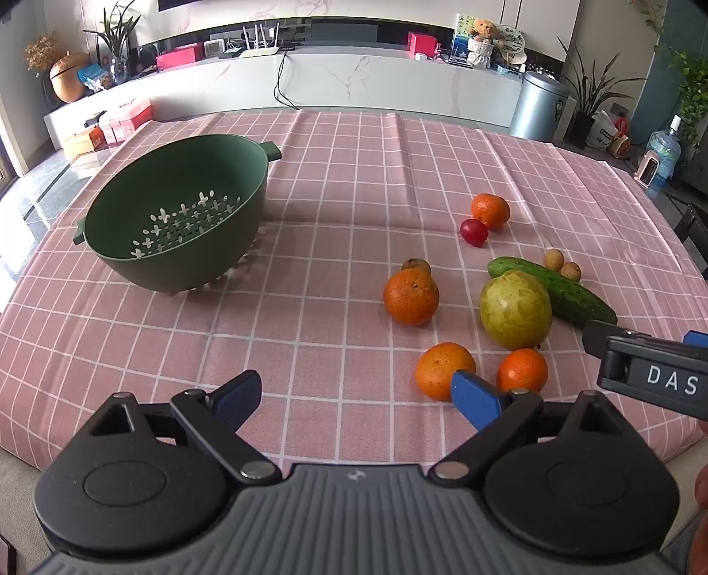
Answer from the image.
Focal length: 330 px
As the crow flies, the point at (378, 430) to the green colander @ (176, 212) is 33.7 cm.
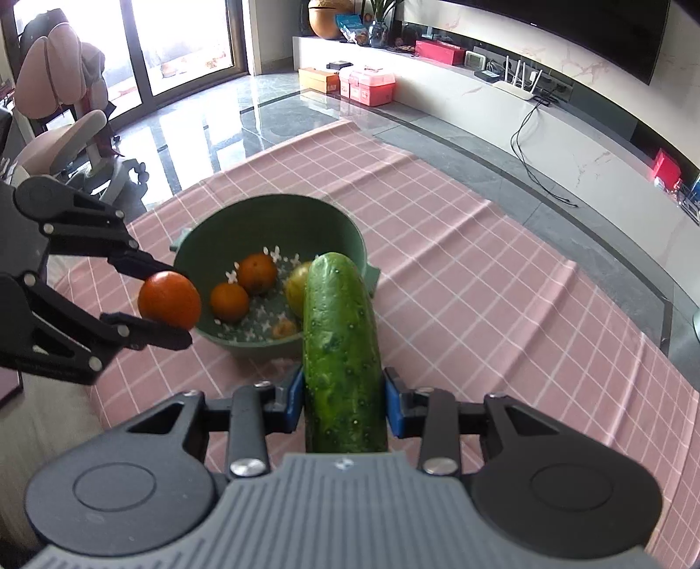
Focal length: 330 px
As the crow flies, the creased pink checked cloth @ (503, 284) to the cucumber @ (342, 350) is 34.2 cm.
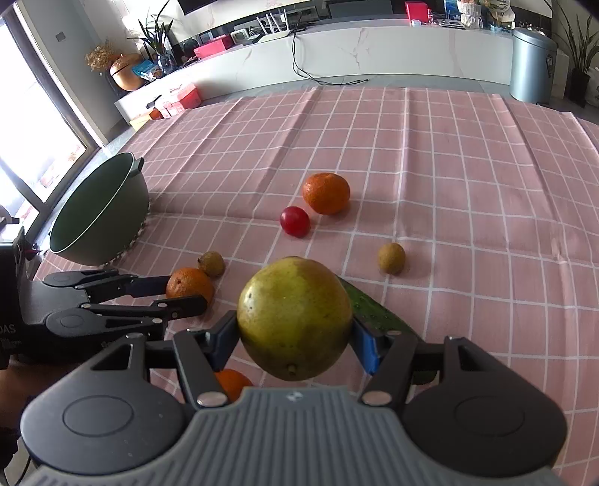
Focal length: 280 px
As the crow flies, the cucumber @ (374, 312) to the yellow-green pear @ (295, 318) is 9.1 cm.
